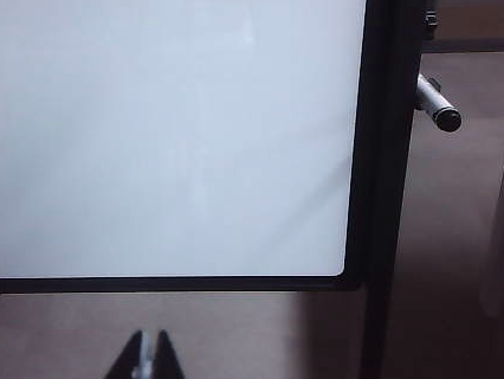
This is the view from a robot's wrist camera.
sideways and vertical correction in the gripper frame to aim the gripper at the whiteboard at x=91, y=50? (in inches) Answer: Shift 3.0 inches to the left and 2.9 inches down.
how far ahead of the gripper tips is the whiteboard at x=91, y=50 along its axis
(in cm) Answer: 29.7 centimetres ahead.
